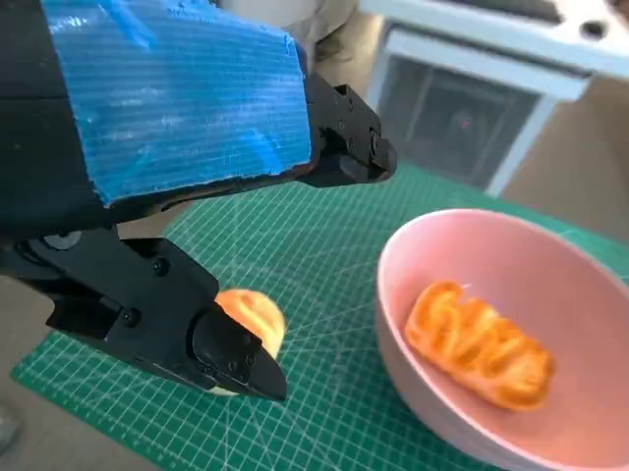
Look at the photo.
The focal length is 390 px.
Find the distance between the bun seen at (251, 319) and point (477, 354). approx. 16.1 centimeters
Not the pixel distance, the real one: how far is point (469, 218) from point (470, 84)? approx. 102.6 centimeters
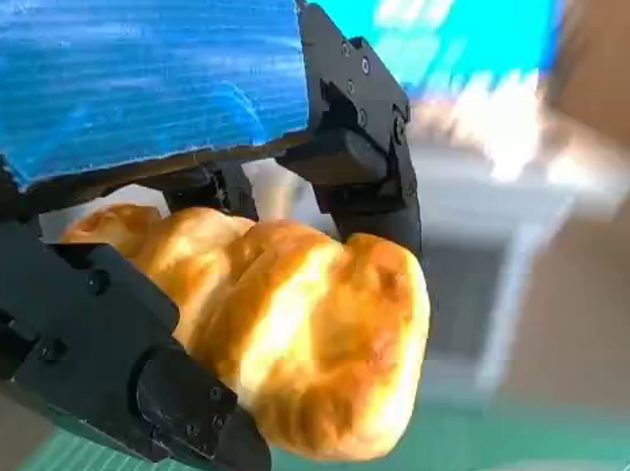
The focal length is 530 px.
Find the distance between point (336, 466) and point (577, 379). approx. 152.9 centimeters
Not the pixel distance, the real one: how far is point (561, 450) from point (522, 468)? approx. 4.4 centimeters
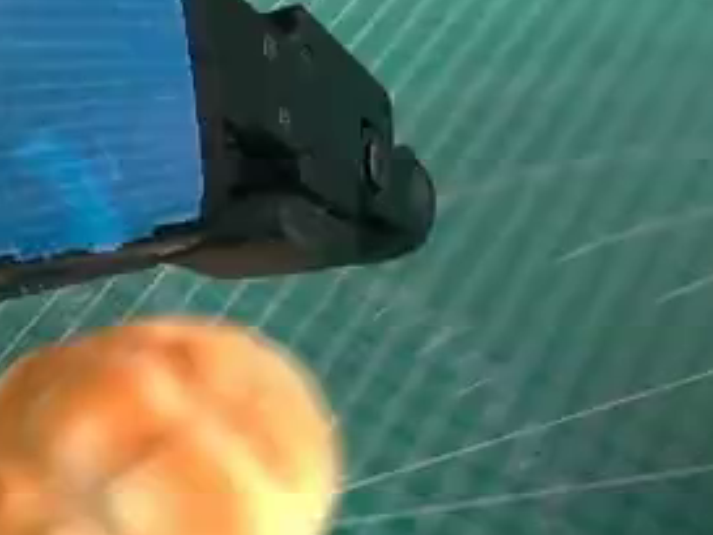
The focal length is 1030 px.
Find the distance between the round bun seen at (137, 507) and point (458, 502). approx. 8.0 centimeters
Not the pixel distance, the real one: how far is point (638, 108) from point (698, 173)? approx. 2.6 centimeters
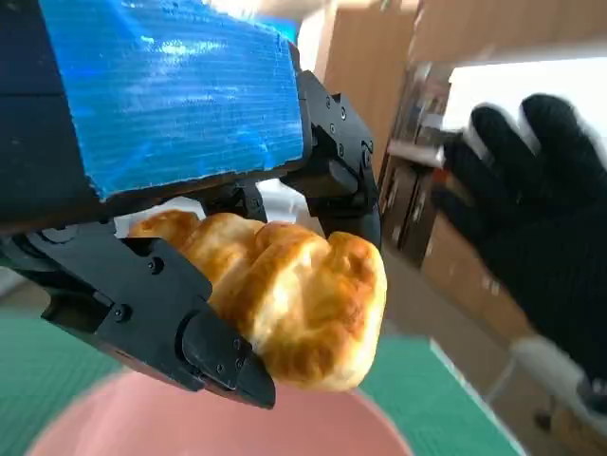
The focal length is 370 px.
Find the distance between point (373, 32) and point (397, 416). approx. 377.9 centimeters
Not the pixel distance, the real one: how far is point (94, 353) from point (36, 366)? approx. 4.8 centimeters
